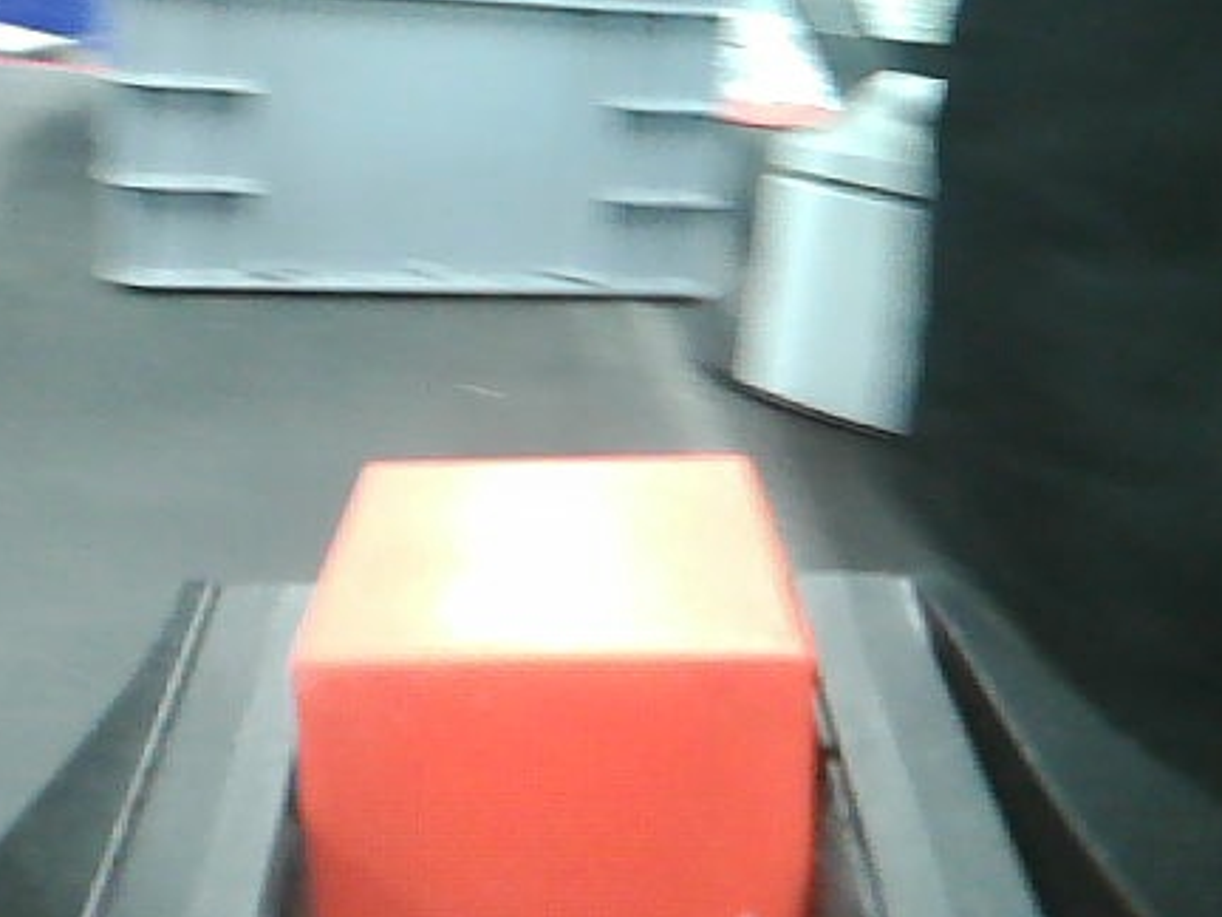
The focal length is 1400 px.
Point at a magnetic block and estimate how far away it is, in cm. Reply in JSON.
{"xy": [553, 660], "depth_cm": 8.5}
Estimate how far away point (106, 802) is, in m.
0.083
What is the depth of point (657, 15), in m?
0.906
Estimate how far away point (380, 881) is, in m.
0.088
